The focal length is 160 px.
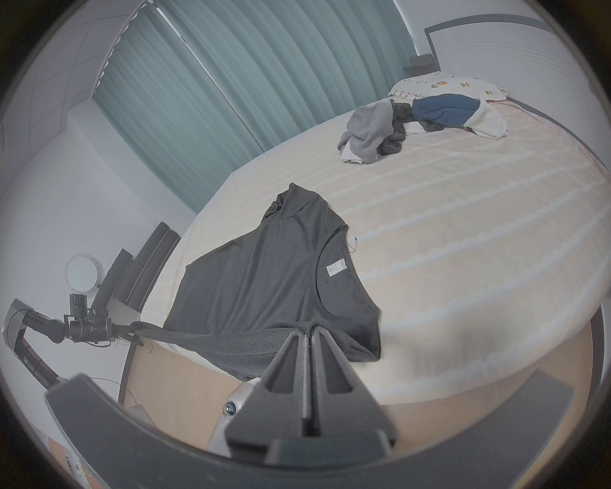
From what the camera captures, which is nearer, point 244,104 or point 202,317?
point 202,317

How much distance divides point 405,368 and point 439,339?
51mm

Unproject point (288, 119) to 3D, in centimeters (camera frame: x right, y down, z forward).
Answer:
(-15.4, -116.6, 130.9)

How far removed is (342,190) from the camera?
1.275ft

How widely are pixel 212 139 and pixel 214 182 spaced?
58.1 centimetres

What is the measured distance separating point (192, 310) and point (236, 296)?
18.4 centimetres

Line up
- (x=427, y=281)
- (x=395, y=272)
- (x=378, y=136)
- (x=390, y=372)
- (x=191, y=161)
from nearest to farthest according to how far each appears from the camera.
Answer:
1. (x=390, y=372)
2. (x=427, y=281)
3. (x=395, y=272)
4. (x=378, y=136)
5. (x=191, y=161)

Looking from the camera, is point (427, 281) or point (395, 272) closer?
point (427, 281)

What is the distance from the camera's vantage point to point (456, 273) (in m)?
0.165

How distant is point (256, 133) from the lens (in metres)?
1.432

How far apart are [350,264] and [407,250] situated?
8.9cm

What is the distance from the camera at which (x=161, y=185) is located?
1.869 m

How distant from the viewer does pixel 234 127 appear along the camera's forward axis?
1.398m

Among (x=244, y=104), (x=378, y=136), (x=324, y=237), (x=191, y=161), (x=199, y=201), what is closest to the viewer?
(x=324, y=237)

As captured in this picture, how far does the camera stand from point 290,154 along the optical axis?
2.788ft

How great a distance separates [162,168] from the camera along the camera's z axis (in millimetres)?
1736

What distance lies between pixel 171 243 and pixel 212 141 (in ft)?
4.798

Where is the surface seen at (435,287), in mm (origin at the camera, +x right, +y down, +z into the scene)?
(165, 54, 172)

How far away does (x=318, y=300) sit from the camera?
235 millimetres

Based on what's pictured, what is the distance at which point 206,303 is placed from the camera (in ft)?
1.209

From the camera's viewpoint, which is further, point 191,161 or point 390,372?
point 191,161

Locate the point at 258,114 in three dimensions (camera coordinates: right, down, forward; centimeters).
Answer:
(-44.8, -124.0, 128.8)

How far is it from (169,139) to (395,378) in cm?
265.9
